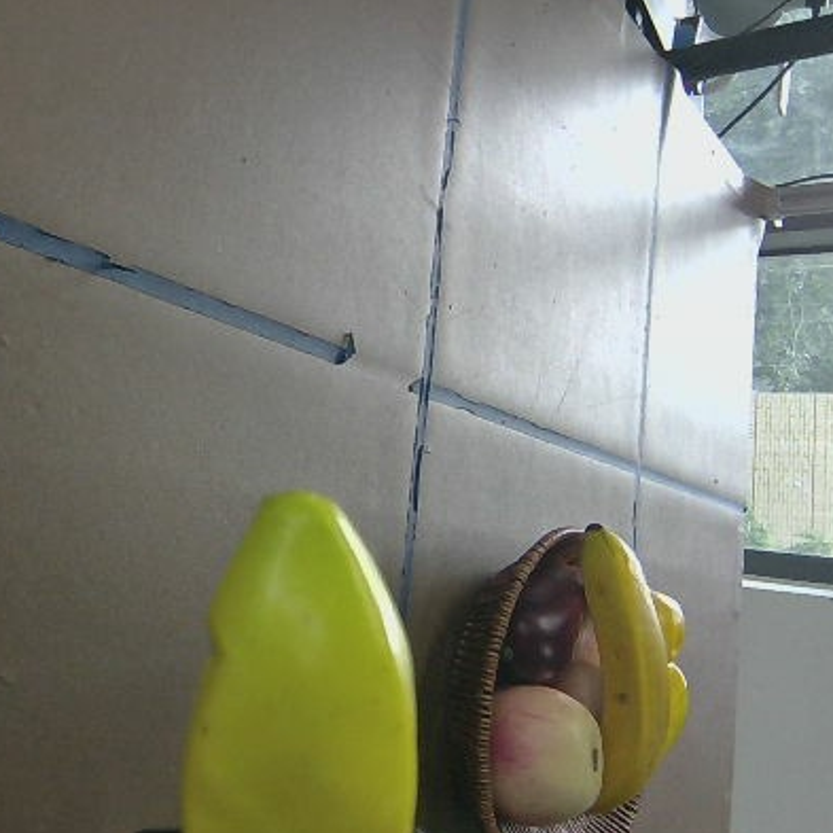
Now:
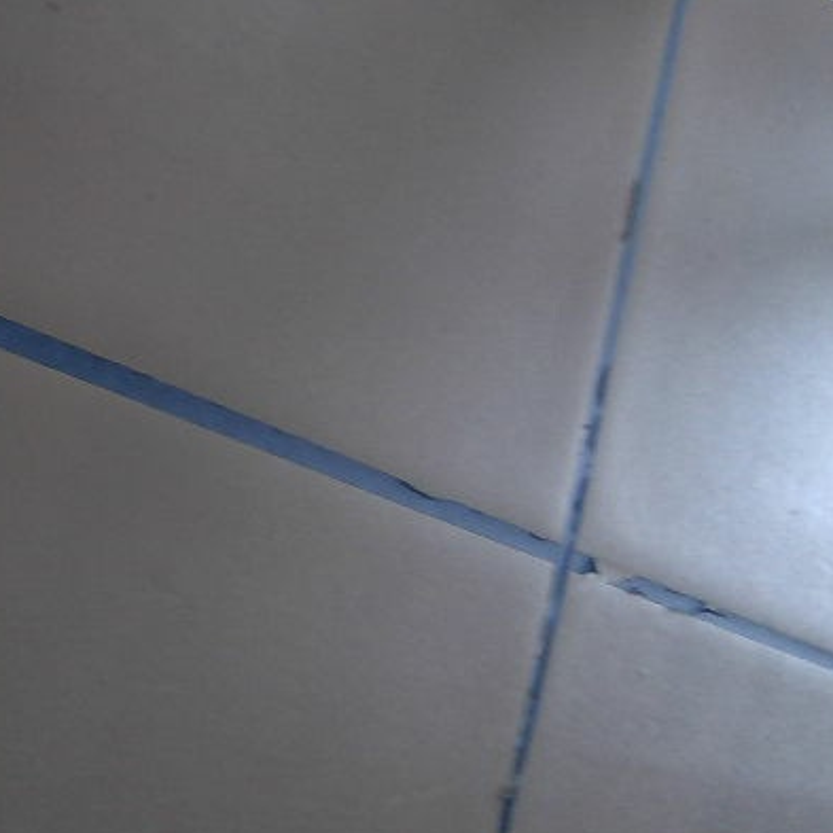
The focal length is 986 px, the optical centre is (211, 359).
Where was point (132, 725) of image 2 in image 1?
out of view
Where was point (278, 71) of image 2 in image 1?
out of view
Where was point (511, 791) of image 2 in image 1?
out of view
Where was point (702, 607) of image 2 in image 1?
[102, 261]
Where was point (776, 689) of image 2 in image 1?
[231, 374]
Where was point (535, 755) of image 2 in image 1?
out of view
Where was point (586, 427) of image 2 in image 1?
out of view
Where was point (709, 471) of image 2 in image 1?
[100, 83]
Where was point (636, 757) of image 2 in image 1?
out of view
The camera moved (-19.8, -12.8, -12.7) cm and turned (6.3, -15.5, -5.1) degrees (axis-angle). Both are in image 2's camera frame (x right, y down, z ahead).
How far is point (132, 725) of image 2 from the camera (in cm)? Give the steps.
Match in image 1: out of view, so can't triangulate
Depth by eye: about 34.0 cm
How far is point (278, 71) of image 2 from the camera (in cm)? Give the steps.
Match in image 1: out of view, so can't triangulate
Depth by eye: about 38.4 cm
